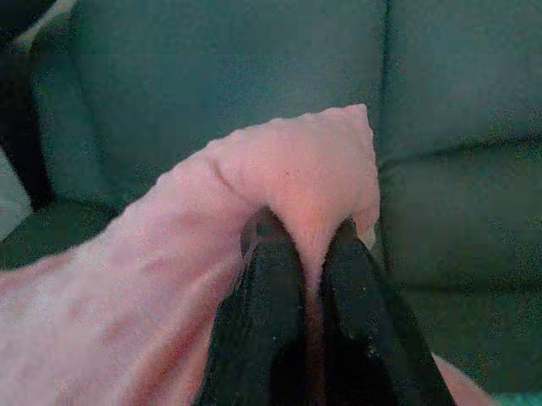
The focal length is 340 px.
the point at (189, 217) camera range (centimetres)	11.5
the point at (264, 45) distance from lens (centimetres)	47.5
closer: the point at (438, 57) or the point at (184, 355)	point at (184, 355)
foreground pick, the point at (151, 388) vs the point at (54, 332)	point at (151, 388)
the point at (189, 326) depth (from camera) (centimetres)	8.3
the point at (189, 217) distance from the point at (264, 45) (centimetres)	42.3
spatial distance the point at (184, 355) to the point at (438, 57) (centimetres)	53.4
